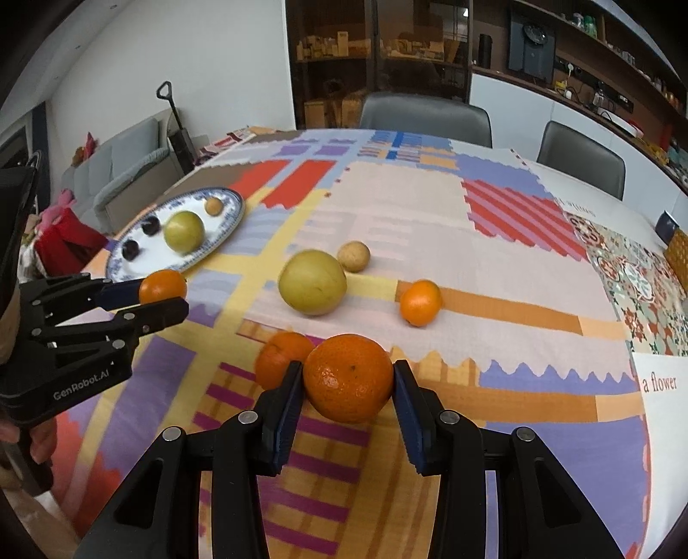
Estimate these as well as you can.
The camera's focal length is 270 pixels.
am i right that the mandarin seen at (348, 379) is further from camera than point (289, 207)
No

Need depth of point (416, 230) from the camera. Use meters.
0.280 m

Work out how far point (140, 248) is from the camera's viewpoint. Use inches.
11.2 in

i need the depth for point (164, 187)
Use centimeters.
158.8 cm

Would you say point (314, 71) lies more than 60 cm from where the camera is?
Yes

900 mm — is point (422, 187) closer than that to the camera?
Yes

